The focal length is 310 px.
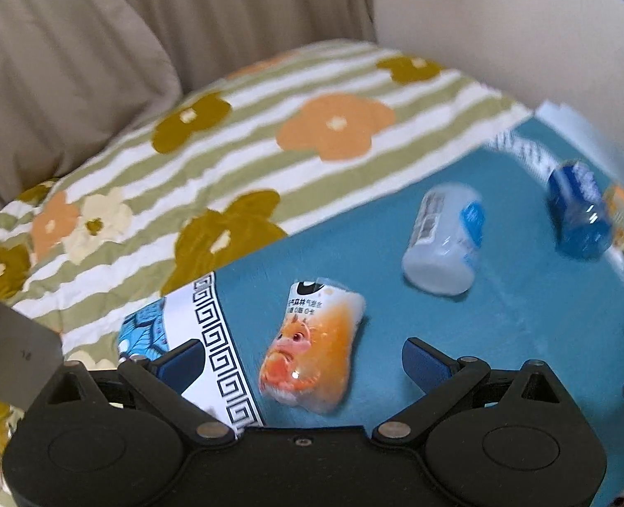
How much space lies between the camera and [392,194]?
33.1 cm

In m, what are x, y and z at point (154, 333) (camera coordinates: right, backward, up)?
(-0.159, -0.274, -0.079)

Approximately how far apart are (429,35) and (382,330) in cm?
117.3

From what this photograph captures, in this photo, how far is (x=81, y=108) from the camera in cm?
82.8

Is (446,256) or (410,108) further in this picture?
(410,108)

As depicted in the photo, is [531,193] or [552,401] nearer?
[552,401]

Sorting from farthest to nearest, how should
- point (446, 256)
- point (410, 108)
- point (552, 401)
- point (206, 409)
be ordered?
point (410, 108) → point (206, 409) → point (446, 256) → point (552, 401)

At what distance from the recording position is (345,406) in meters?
0.21

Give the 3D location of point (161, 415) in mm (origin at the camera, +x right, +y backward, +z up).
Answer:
(-37, -62, -39)

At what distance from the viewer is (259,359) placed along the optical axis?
246mm

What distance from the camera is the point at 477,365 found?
0.293ft

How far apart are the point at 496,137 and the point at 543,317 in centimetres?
27.9

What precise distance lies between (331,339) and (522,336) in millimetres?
171

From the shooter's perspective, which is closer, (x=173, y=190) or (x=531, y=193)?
(x=531, y=193)

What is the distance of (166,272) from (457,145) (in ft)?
2.15

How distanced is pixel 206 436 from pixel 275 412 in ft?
0.60

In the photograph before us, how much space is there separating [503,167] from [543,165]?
0.07 m

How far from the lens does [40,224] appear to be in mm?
765

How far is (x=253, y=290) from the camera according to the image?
28.4 centimetres

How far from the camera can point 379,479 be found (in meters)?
0.04

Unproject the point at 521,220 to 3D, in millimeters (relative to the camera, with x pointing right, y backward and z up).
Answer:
(224, -273, 38)

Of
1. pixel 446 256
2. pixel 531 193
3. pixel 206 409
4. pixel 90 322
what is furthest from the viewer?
pixel 90 322

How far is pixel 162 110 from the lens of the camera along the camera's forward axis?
0.93 m
